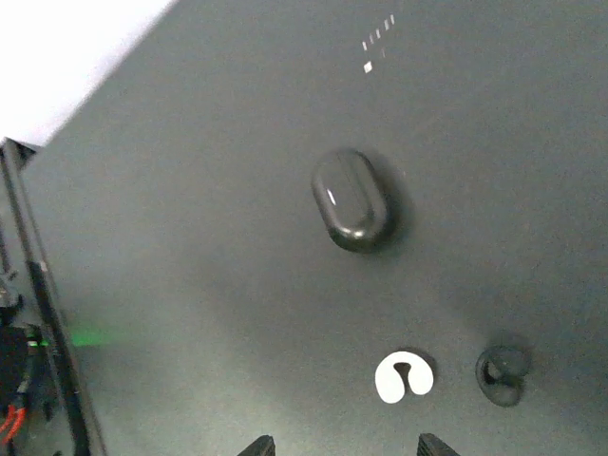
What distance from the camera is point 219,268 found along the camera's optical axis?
0.948 ft

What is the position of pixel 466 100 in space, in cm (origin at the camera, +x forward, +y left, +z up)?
(24.0, -9.8, 7.7)

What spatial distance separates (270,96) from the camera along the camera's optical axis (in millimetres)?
325

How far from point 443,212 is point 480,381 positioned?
3.53 inches

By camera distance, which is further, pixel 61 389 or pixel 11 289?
pixel 11 289

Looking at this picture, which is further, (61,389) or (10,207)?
(10,207)

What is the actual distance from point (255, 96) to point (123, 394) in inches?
9.47

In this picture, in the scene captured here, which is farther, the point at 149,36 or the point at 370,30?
the point at 149,36

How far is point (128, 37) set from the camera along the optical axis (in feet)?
1.71

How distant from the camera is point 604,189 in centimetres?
18.7

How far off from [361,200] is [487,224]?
0.07 metres

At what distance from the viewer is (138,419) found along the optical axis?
27.9 cm

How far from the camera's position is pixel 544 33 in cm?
22.9

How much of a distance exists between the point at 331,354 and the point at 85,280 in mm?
237

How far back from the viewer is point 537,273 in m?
0.19

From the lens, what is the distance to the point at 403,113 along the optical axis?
10.20 inches

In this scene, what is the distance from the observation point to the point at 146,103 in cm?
40.8

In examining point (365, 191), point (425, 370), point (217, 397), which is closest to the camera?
point (425, 370)

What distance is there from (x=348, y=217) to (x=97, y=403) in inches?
8.95

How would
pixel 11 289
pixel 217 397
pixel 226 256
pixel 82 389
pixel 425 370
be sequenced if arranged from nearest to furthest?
pixel 425 370 < pixel 217 397 < pixel 226 256 < pixel 82 389 < pixel 11 289

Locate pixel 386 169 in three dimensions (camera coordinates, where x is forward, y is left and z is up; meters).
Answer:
(0.251, -0.051, 0.036)

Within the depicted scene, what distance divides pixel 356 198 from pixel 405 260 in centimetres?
4.4

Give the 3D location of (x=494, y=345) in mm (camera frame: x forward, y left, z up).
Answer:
(189, -91, -56)
